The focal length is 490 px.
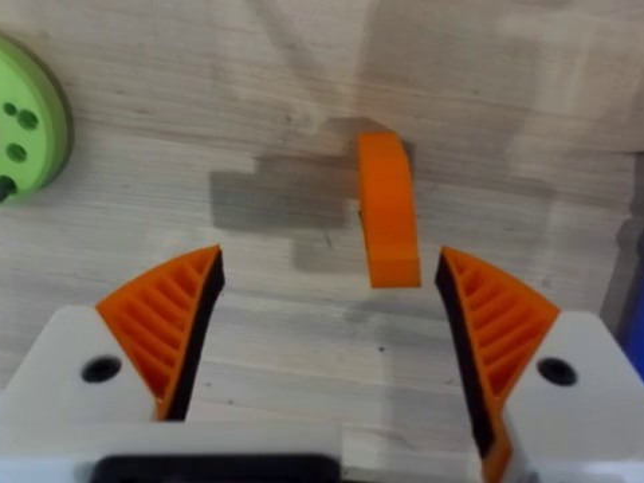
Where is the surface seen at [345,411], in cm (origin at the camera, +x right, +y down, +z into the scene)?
(1.6, 11.9, 34.7)

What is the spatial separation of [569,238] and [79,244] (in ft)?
0.93

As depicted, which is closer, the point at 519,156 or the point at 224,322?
the point at 519,156

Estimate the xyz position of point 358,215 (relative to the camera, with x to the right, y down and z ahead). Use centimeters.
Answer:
(2.1, -1.5, 27.6)

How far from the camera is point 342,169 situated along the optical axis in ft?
0.86

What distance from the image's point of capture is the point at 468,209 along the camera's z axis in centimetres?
27.4

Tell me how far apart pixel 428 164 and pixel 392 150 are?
58 millimetres

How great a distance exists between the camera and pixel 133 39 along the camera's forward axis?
0.23 metres

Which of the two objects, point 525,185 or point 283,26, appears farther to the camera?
point 525,185

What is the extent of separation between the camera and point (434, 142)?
0.26 metres

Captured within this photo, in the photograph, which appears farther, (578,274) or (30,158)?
(578,274)

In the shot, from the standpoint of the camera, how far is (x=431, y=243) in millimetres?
284

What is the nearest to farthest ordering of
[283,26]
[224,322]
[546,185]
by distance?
[283,26] < [546,185] < [224,322]

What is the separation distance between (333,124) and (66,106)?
0.14m

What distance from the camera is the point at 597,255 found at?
28.7 cm

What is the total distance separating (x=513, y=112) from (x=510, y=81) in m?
0.02

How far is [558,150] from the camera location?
10.16 inches

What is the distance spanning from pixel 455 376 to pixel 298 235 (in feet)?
0.48

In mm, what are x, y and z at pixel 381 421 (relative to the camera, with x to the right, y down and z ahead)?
(42, 129, 352)

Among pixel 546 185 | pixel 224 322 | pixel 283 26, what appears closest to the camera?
pixel 283 26

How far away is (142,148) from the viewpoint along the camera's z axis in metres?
0.26

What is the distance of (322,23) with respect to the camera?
230mm

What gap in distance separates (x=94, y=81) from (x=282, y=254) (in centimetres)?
13.4
